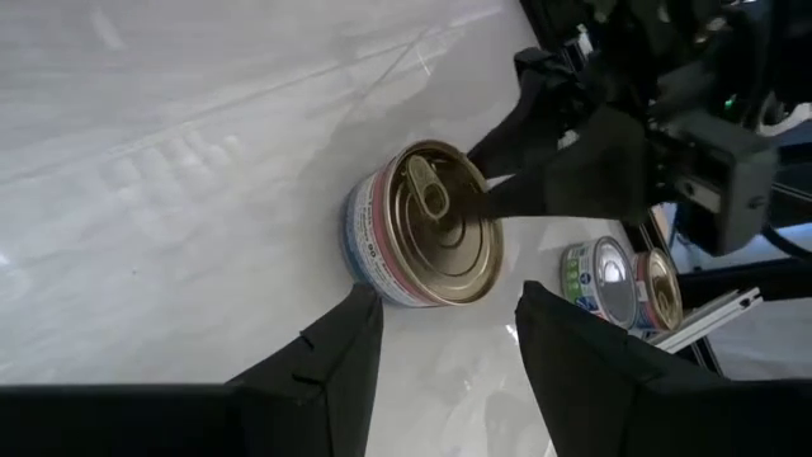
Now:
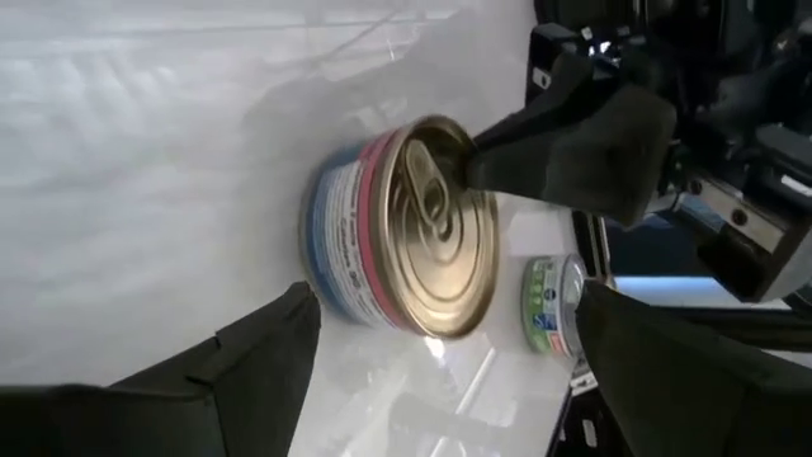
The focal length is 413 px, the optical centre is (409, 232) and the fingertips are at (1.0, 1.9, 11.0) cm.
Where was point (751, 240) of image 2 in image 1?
[702, 205]
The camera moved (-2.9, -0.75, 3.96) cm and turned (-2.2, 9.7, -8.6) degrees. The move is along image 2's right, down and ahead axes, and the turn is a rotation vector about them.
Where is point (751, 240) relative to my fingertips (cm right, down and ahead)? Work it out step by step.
In image 1: (702, 205)
Lens distortion: small
Corrected for the turn = (702, 205) rotated by (2.2, -9.7, 8.6) degrees = (610, 227)
Shift in x = 610 - 751 = -141 px
Pixels from centre = 610 - 409 = 201 px
Depth = (focal length × move right - pixels from centre × move ahead) / shift = (413 × (-2.9) - 201 × 3.96) / (-141) = (-1197.7 - 795.96) / (-141) = -1993.66 / (-141) = 14.1 cm
Right of the camera = (x - centre x) × depth / focal length = (751 - 409) × 14.1 / 413 = 11.7 cm
Down from the camera = (y - centre y) × depth / focal length = (240 - 232) × 14.1 / 413 = 0.3 cm
Offset = (right, down, depth) - fingertips = (11.7, 0.3, 14.1) - (1.0, 1.9, 11.0) = (10.7, -1.6, 3.1) cm
Would the fingertips close on that exact spot? no
